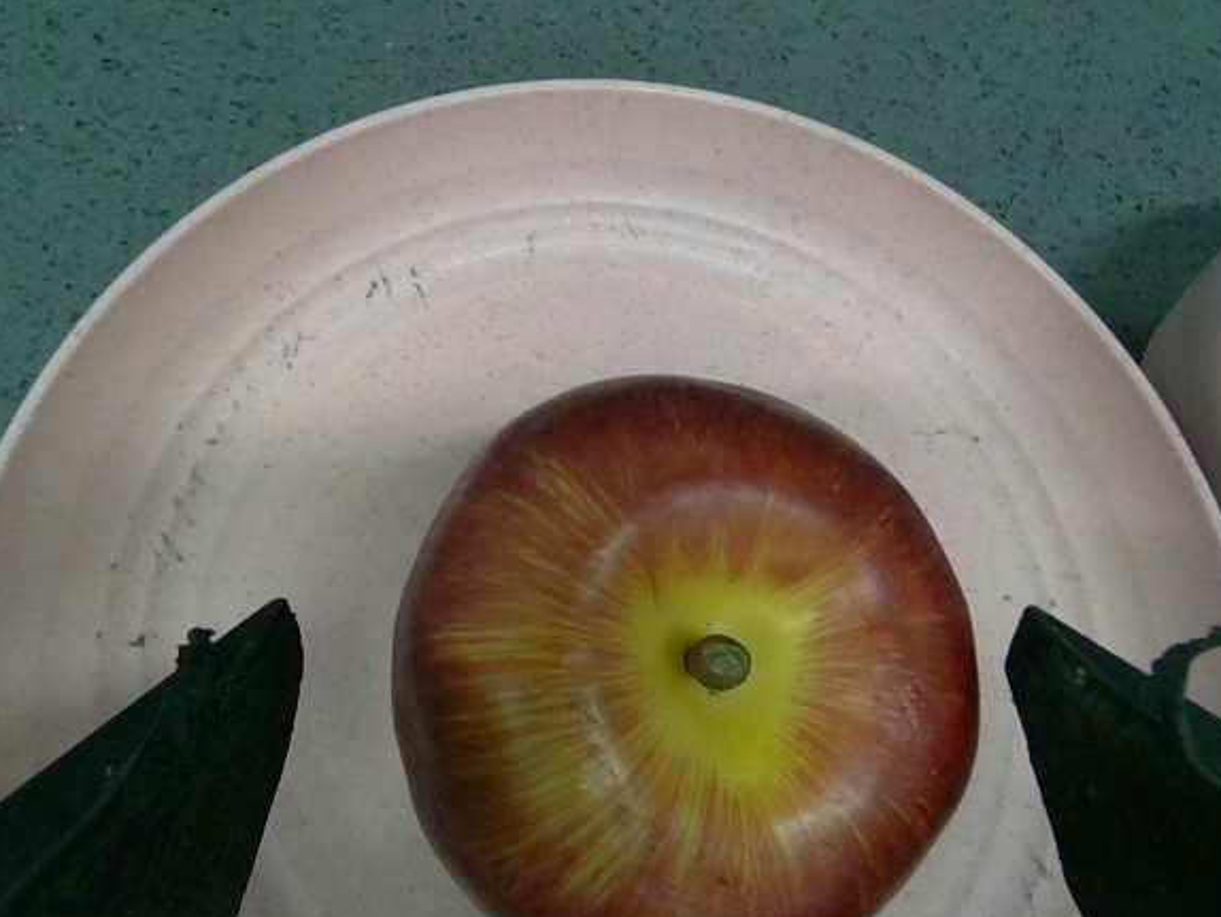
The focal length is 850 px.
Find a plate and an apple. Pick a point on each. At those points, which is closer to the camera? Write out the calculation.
Plate: at (252, 430), depth ≈ 16.5 cm
Apple: at (686, 675), depth ≈ 9.1 cm
Compare the depths: 9.1 < 16.5
Closer: apple
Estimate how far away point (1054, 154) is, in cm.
22.2
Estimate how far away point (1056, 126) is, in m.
0.225
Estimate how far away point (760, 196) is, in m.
0.184
